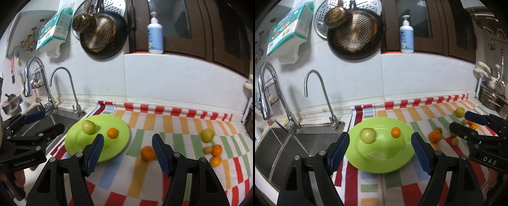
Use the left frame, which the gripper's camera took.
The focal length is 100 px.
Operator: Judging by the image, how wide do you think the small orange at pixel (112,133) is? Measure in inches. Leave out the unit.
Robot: 1.3
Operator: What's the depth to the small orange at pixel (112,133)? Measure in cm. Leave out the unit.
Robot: 28.8
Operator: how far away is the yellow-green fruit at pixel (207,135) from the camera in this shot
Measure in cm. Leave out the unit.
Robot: 22.6
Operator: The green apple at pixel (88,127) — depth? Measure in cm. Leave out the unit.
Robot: 29.7
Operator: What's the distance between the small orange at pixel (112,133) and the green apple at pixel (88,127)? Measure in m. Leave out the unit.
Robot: 0.083
